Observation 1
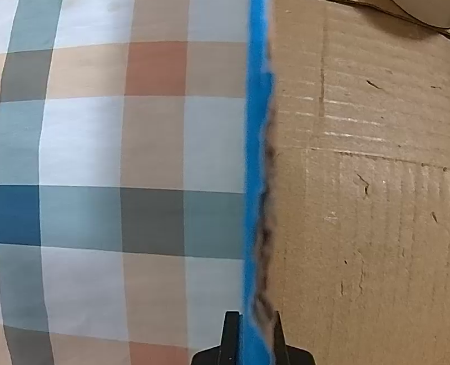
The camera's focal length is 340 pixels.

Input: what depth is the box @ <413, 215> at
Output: 144 mm
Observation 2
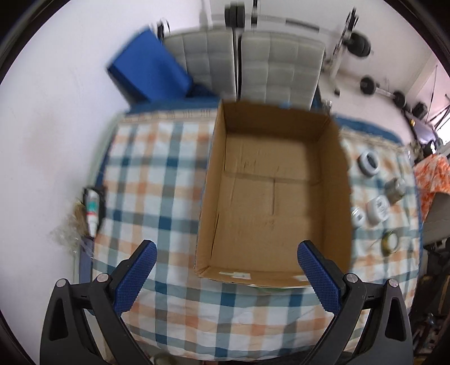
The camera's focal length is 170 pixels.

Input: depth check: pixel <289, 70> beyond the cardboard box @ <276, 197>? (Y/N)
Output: Y
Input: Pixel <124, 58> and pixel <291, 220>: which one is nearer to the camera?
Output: pixel <291, 220>
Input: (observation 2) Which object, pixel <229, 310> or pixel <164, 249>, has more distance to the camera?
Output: pixel <164, 249>
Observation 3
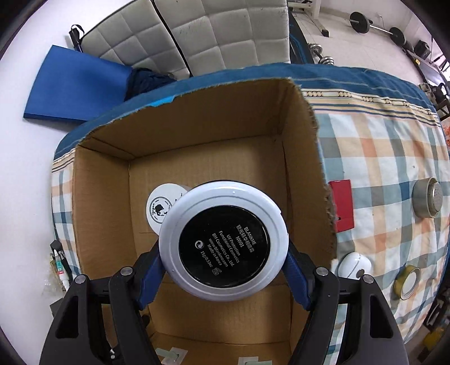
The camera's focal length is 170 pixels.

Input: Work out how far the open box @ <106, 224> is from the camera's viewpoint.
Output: 196 mm
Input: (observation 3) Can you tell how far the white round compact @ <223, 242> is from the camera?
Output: 85 mm
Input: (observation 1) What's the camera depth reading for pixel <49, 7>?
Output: 156 mm
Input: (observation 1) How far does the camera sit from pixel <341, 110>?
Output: 150 mm
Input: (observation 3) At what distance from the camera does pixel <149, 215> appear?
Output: 198 mm
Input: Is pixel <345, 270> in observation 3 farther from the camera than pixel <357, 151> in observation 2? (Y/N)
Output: N
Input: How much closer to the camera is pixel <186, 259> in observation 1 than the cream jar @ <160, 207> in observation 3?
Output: 47 mm
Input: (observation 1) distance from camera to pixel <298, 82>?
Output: 150 mm
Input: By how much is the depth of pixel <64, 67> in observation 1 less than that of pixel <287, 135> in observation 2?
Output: 243 mm
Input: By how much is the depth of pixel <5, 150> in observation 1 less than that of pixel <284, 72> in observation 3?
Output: 60 mm
